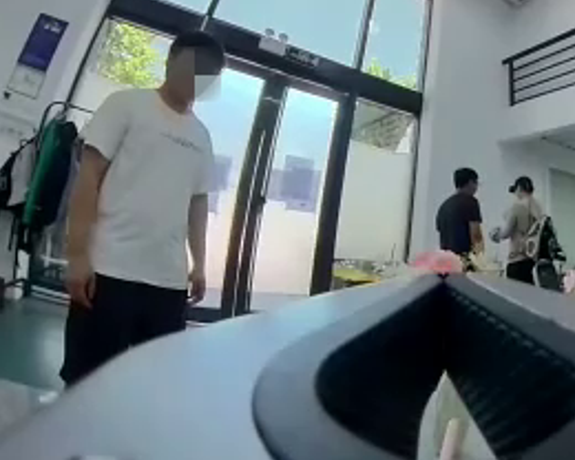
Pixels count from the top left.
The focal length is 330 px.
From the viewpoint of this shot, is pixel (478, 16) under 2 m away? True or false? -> False
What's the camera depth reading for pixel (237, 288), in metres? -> About 3.37 m from the camera.
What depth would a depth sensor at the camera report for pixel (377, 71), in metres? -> Around 3.57 m.
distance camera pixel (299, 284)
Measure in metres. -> 3.53 m or so.
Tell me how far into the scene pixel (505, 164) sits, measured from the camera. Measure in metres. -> Close to 3.77 m.
